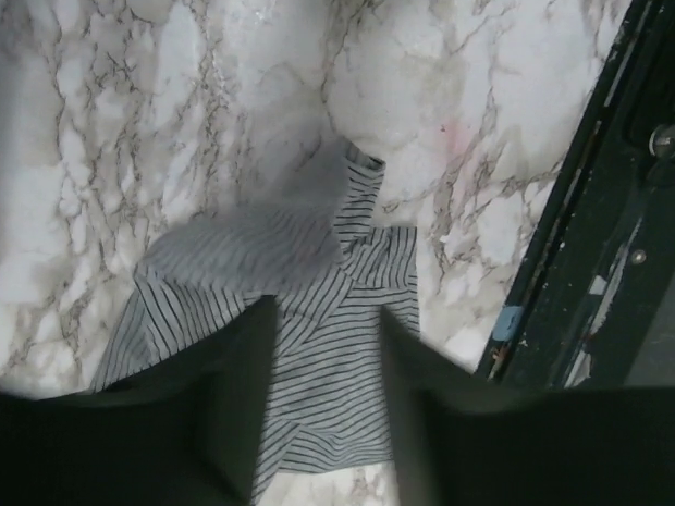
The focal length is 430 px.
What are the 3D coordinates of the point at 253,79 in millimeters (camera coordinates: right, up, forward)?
(-55, 113, 280)

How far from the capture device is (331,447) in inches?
13.53

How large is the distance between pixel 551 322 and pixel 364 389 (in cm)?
17.4

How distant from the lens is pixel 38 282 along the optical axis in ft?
0.903

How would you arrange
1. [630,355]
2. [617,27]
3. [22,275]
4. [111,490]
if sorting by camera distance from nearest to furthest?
[111,490]
[22,275]
[617,27]
[630,355]

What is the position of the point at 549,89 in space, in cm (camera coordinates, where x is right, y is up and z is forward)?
(16.2, 12.5, 32.5)

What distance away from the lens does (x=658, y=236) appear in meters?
0.369

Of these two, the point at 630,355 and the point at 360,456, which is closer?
the point at 360,456

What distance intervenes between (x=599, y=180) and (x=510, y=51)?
13.1 centimetres

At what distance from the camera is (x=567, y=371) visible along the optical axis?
37.8cm

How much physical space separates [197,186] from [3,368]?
0.583 ft

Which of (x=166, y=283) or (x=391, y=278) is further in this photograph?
(x=391, y=278)

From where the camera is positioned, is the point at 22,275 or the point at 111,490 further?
the point at 22,275

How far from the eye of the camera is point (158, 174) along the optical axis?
279 millimetres

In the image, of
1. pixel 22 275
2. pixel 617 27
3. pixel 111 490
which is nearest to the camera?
pixel 111 490

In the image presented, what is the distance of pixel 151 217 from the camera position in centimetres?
28.3

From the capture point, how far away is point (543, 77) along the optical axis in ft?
1.059

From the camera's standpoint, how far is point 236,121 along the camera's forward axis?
0.283 meters

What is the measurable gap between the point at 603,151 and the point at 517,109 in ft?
0.290

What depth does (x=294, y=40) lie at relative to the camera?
281 mm

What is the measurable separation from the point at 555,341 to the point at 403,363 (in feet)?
1.115

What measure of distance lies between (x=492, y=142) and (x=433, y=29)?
91 mm

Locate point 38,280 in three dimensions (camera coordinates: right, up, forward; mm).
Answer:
(-195, -18, 275)
